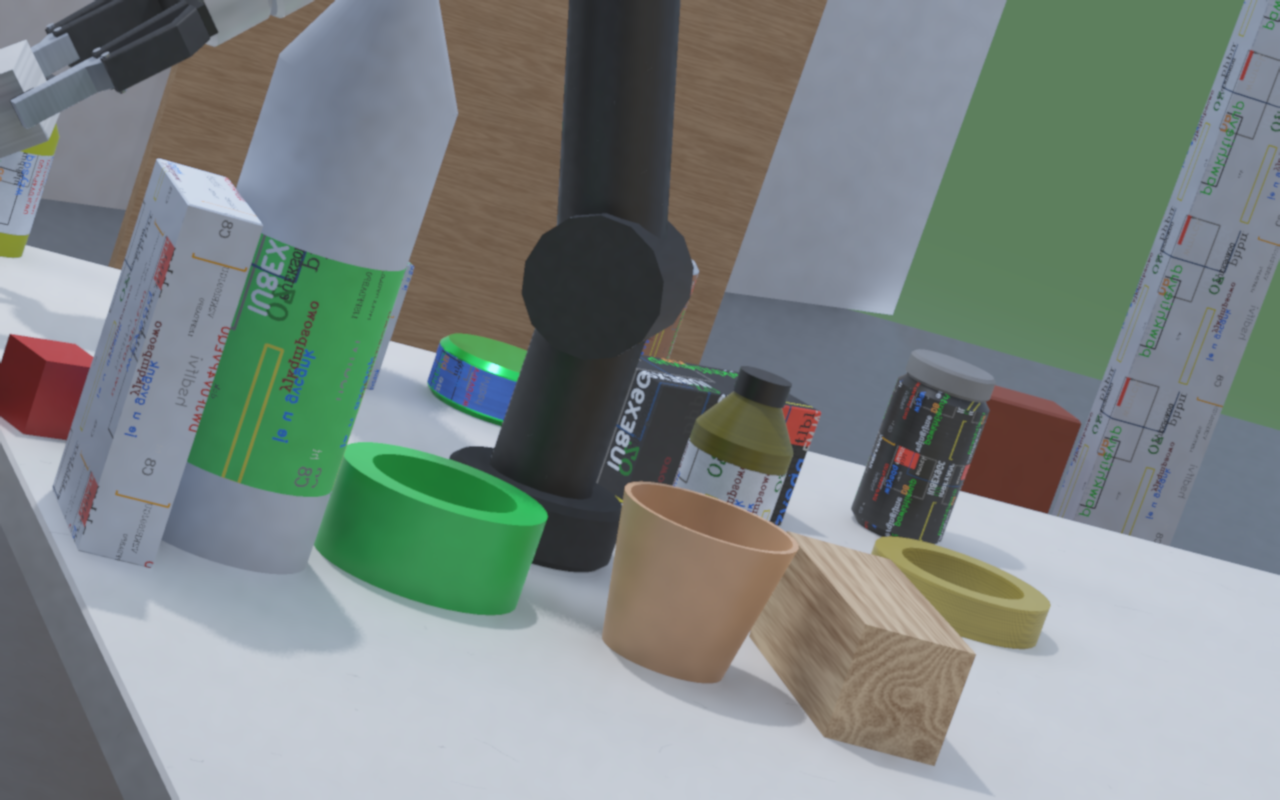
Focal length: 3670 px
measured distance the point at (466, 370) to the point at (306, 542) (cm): 47
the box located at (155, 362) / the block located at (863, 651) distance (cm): 38
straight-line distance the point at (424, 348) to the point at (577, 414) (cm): 305
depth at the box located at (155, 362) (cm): 166
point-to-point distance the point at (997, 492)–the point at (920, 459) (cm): 285
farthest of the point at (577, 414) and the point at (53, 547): point at (577, 414)
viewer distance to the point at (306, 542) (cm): 176
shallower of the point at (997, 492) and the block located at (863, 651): block located at (863, 651)
